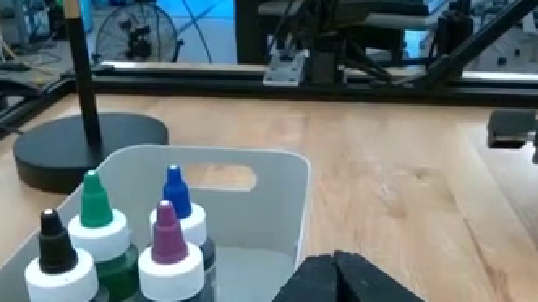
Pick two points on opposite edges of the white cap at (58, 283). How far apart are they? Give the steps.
Actual size ≈ 2.8 cm
Opposite edges: (27, 291), (96, 274)
Size in pixels = √((96 - 27)² + (291 - 274)²) = 71 px
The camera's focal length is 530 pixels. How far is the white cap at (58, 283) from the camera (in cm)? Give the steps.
Distance from the camera = focal length · actual size / size in pixels = 530 · 2.8 / 71 = 20.9 cm
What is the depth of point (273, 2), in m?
1.112
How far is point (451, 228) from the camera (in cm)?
43.8
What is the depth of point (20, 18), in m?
4.488
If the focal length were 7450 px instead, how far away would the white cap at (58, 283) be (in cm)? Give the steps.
Distance from the camera = focal length · actual size / size in pixels = 7450 · 2.8 / 71 = 293.8 cm
